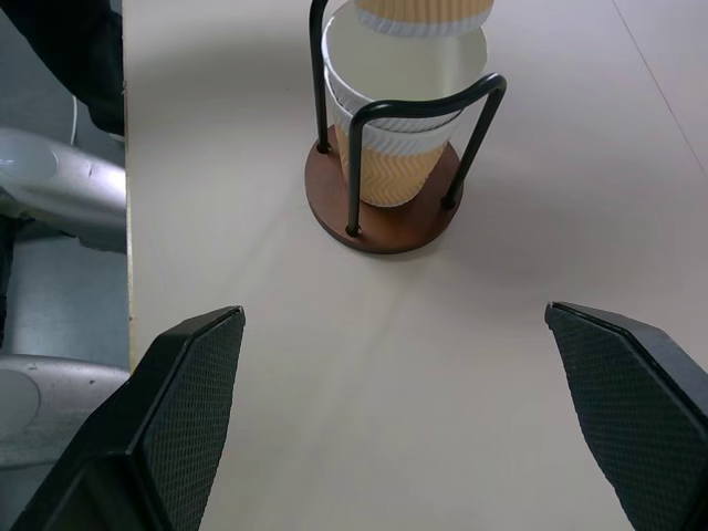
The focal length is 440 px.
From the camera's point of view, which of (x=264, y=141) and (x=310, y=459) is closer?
(x=310, y=459)

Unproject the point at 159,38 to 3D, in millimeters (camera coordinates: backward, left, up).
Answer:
(-335, 146, 178)

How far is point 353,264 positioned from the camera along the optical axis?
282 mm

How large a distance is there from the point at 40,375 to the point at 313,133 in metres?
0.311

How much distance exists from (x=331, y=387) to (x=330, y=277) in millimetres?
68

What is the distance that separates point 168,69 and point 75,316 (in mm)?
813

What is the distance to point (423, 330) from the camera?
0.888 ft

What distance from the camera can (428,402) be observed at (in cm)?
25.8

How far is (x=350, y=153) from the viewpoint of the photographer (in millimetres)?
201

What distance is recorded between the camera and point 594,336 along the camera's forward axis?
0.085 meters

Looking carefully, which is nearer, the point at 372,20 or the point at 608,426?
the point at 608,426

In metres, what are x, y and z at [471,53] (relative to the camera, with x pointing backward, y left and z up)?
(-0.194, -0.055, 0.096)

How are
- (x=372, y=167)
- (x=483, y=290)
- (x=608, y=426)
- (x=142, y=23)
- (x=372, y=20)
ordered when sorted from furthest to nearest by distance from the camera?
(x=142, y=23) > (x=483, y=290) > (x=372, y=167) > (x=372, y=20) > (x=608, y=426)

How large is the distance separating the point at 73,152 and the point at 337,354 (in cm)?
38.2

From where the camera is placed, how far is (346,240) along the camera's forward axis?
0.278 metres

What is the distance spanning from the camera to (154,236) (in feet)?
0.932

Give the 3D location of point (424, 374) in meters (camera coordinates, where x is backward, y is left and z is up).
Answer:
(-0.263, -0.045, -0.063)

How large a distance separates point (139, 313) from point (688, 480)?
0.274 metres

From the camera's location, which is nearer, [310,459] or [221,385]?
[221,385]

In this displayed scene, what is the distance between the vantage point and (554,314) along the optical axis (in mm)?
102

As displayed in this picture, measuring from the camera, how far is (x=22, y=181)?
0.406m

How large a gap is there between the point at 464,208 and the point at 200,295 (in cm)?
18.0

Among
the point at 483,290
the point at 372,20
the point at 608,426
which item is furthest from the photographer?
the point at 483,290
